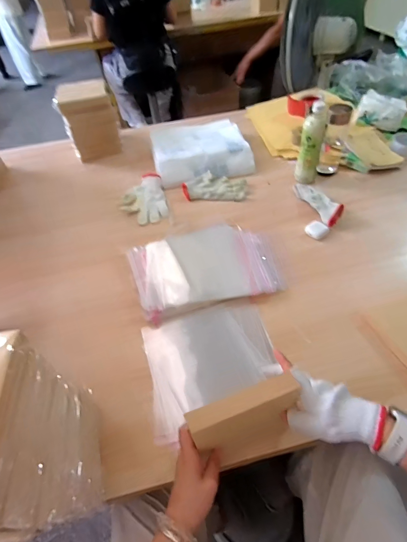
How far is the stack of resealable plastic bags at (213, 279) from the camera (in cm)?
72.4
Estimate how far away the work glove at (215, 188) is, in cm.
92.1
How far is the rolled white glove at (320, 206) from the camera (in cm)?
83.9
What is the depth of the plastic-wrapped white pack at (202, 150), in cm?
103.8
